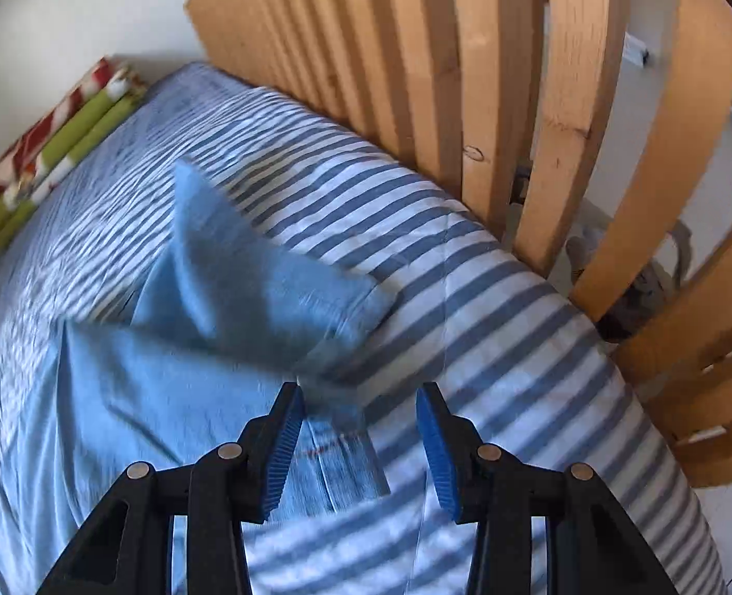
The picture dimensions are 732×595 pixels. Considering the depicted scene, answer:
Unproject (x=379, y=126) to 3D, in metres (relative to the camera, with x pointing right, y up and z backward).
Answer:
(0.013, 0.149, -0.249)

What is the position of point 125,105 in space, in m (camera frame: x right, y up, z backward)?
(-0.718, 0.591, -0.624)

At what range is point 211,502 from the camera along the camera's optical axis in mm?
51

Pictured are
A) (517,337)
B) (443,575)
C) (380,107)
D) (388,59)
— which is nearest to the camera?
(443,575)

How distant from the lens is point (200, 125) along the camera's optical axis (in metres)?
0.349

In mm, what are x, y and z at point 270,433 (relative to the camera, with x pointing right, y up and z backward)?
(-25, -36, -78)

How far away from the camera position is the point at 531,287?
14.9cm

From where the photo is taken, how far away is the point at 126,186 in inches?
12.55

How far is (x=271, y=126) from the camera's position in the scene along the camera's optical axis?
0.932 feet

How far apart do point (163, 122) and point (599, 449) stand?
28.49 inches

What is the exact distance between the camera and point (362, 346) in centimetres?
14.8

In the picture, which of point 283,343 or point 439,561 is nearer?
point 439,561

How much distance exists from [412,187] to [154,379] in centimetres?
19.0

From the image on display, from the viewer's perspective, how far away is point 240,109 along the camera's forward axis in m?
0.336

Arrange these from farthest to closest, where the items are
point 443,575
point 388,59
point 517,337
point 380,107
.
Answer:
1. point 380,107
2. point 388,59
3. point 517,337
4. point 443,575

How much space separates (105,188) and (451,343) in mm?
529

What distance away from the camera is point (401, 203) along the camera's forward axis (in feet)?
0.628

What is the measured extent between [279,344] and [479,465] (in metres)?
0.109

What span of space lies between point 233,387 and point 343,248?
0.314 feet

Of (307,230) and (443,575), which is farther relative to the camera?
(307,230)

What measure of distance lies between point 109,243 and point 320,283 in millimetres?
275

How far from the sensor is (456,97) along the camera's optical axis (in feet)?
0.530

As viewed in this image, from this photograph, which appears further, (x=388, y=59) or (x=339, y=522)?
(x=388, y=59)
